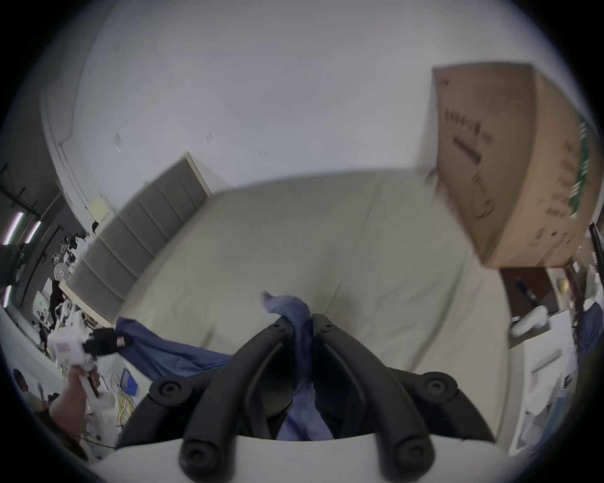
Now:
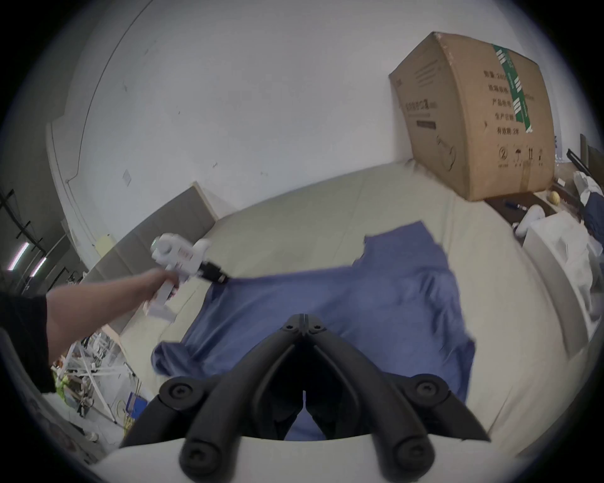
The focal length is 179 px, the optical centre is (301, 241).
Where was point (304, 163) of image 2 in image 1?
[311, 148]
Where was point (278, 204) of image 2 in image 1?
[275, 196]
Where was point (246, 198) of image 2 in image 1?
[241, 176]
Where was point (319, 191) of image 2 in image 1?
[323, 190]
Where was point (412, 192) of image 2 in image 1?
[429, 232]
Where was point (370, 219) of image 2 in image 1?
[374, 262]
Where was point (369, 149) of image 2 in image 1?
[390, 147]
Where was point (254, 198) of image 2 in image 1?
[251, 177]
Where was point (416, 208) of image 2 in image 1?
[429, 261]
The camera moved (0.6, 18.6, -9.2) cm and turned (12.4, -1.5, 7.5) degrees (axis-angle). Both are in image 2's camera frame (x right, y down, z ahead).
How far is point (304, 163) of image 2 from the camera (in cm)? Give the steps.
Match in image 1: (311, 148)
Lens distortion: too large to triangulate
Depth: about 102.2 cm
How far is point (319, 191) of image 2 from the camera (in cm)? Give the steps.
Match in image 1: (323, 190)
Lens distortion: small
With the camera's turn undone = (323, 190) rotated by (-12.4, 1.5, -7.5) degrees = (323, 227)
Disparity in y = 227 - 191 = 36 px
Pixels from centre = 227 - 241 = -14 px
Depth = (focal length * move down - pixels from centre * move ahead) / disparity = (179 * 18.6 - (-14) * (-9.2)) / 36 = (3329.4 - 128.8) / 36 = 3200.6 / 36 = 88.9 cm
